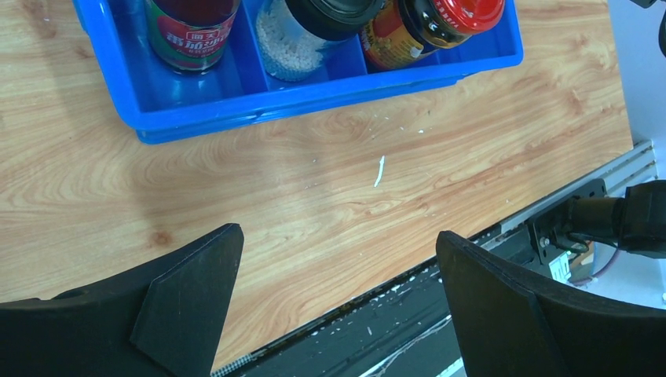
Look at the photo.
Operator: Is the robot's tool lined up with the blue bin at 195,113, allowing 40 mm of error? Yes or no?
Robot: No
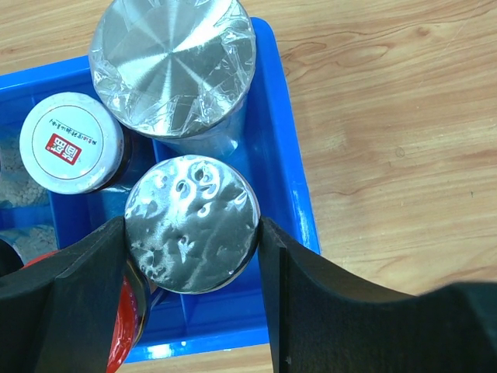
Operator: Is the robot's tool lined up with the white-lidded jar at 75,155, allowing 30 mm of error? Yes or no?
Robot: No
